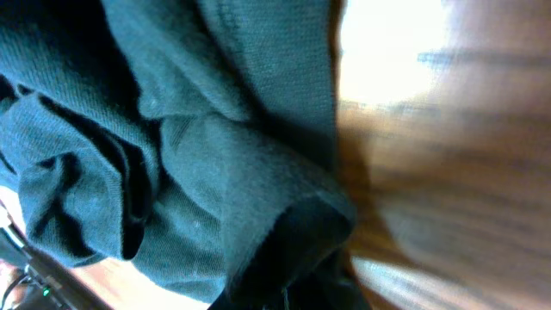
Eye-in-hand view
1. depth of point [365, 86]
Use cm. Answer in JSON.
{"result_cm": 6.0}
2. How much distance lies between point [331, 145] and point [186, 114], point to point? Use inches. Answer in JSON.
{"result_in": 1.6}
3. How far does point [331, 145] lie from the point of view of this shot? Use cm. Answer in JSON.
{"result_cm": 7.1}
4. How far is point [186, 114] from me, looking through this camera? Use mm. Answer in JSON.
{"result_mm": 77}
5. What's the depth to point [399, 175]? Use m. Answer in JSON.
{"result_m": 0.066}
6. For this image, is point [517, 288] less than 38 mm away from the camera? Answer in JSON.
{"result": false}
